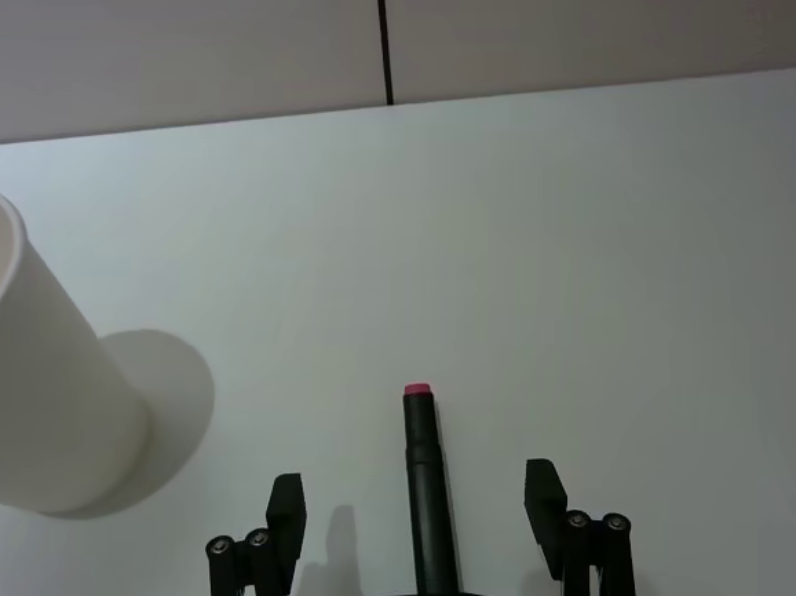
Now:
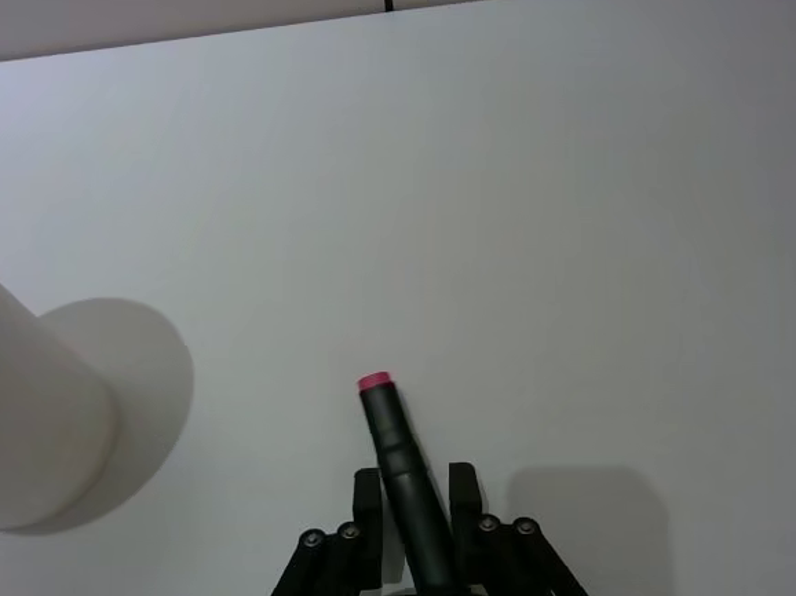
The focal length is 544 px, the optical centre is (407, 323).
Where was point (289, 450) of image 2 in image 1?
[292, 455]
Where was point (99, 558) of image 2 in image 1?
[127, 541]
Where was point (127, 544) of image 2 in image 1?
[151, 530]
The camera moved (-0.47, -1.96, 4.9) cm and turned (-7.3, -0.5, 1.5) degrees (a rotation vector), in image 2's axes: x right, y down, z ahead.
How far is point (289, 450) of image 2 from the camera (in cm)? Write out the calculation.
In image 1: (292, 455)
Lens distortion: small
With the camera's turn undone = (292, 455) rotated by (7.3, 0.5, -1.5) degrees = (302, 386)
Parallax in y = 386 − 450 = -64 px
Pixels from centre = 386 − 323 = 63 px
Depth = (focal length × move down − pixels from centre × move ahead) / parallax = (544 × (-1.96) − 63 × 4.9) / (-64) = (-1066.24 − 308.7) / (-64) = -1374.94 / (-64) = 21.5 cm
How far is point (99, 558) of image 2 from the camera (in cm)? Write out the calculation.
In image 1: (127, 541)
Lens distortion: small
With the camera's turn undone = (127, 541) rotated by (7.3, 0.5, -1.5) degrees = (149, 470)
Parallax in y = 470 − 558 = -88 px
Pixels from centre = 470 − 323 = 147 px
Depth = (focal length × move down − pixels from centre × move ahead) / parallax = (544 × (-1.96) − 147 × 4.9) / (-88) = (-1066.24 − 720.3) / (-88) = -1786.54 / (-88) = 20.3 cm
